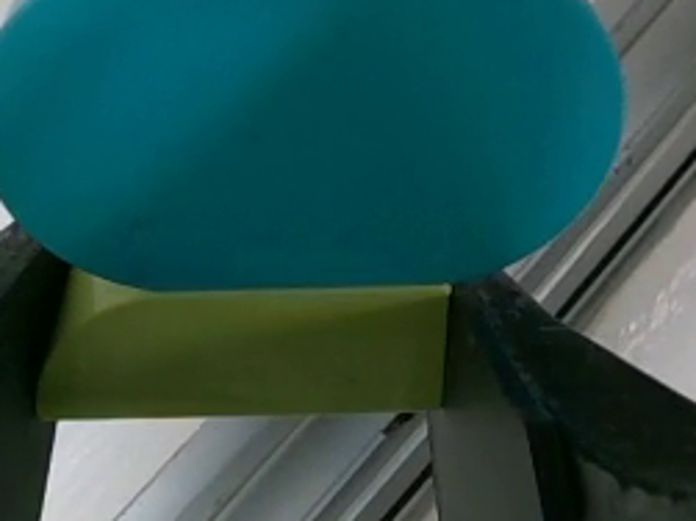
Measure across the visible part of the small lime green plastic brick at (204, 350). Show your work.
True size ≈ 4.4 cm
Edge pixels: (52, 345), (443, 360)
Size in pixels = sqrt((443 - 52)^2 + (360 - 345)^2) = 391 px
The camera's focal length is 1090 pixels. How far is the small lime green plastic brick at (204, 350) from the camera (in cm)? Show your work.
Distance from the camera = focal length * true size / size in pixels = 1090 * 4.4 / 391 = 12.3 cm
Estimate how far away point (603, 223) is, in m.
0.354
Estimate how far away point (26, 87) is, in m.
0.100
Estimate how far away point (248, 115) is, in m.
0.103
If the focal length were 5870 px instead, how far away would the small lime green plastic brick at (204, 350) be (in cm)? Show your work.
Distance from the camera = focal length * true size / size in pixels = 5870 * 4.4 / 391 = 66.1 cm
